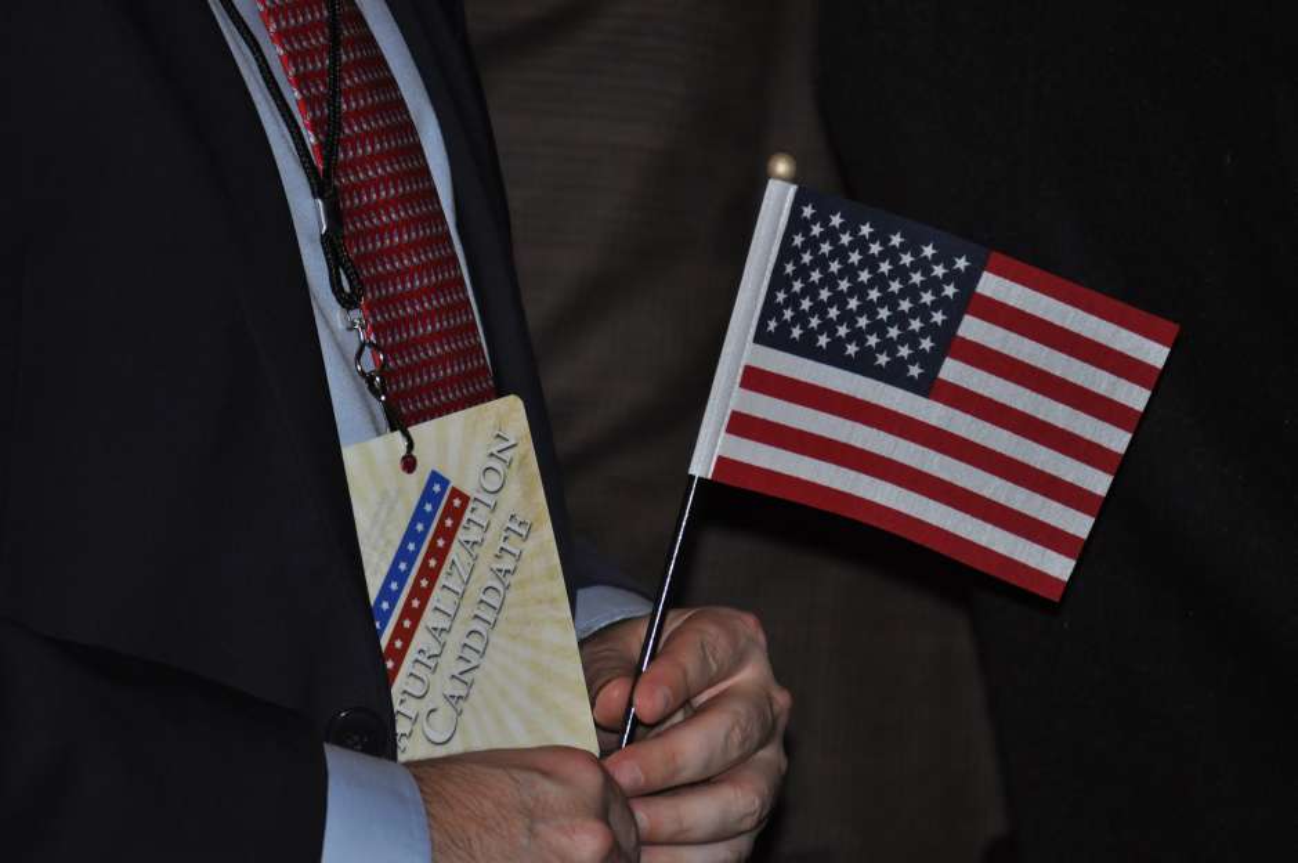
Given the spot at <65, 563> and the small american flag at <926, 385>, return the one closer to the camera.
The spot at <65, 563>
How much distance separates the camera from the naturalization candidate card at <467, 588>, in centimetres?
81.1 cm
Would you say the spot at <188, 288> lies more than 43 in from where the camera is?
Nope
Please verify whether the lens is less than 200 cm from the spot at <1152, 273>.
Yep
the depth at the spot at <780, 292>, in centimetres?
88.2 cm
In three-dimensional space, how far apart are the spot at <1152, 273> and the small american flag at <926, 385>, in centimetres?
12.2 cm
